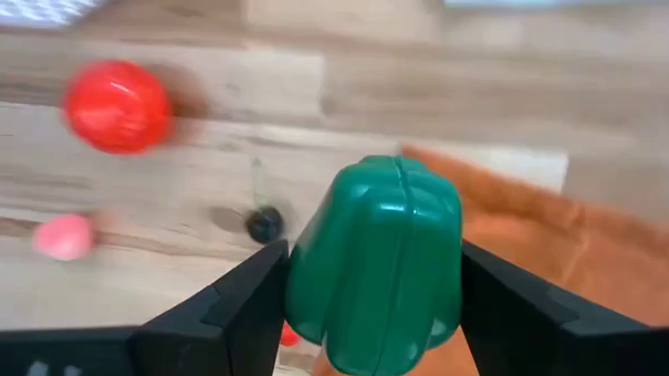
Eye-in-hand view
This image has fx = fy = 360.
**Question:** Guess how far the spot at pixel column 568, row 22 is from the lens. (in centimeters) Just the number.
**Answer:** 18.5

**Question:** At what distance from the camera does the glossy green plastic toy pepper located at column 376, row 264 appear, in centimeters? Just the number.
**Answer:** 8.0

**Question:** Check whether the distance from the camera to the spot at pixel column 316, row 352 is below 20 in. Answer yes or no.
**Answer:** Yes

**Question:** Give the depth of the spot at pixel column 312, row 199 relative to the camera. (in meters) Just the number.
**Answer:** 0.231

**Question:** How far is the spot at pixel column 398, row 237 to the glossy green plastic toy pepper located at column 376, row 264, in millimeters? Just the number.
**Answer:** 8

